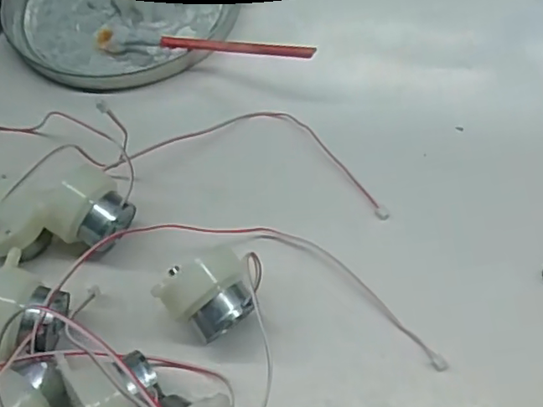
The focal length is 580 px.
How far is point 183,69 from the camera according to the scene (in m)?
0.303

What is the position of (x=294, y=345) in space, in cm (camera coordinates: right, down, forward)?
(0.9, 5.3, 21.7)

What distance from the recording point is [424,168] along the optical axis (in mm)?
259

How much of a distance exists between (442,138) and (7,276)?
0.193m

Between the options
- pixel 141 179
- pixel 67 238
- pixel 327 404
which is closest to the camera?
pixel 327 404

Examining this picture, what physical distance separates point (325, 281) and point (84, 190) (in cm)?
10.2

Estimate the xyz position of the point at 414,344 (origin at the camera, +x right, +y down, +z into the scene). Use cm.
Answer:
(5.3, 5.3, 21.6)

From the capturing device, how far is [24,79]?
29.9 centimetres

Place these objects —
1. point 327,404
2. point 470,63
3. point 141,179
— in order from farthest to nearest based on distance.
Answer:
point 470,63 > point 141,179 > point 327,404

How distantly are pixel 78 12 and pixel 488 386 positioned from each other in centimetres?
28.3

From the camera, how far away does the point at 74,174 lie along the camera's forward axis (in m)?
0.233

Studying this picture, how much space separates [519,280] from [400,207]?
55mm

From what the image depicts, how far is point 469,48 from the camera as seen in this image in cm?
29.7

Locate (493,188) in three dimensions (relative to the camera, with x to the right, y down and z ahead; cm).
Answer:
(9.7, -0.6, 25.2)

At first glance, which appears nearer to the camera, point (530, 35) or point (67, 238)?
point (67, 238)

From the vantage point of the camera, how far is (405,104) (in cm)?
27.9

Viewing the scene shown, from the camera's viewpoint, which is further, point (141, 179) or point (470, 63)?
point (470, 63)

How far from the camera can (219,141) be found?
0.896 ft

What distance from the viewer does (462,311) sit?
0.728ft

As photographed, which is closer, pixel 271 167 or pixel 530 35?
pixel 271 167

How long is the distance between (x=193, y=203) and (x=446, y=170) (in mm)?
113

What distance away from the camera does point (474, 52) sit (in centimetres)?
29.6

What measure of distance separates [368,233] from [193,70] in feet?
0.427
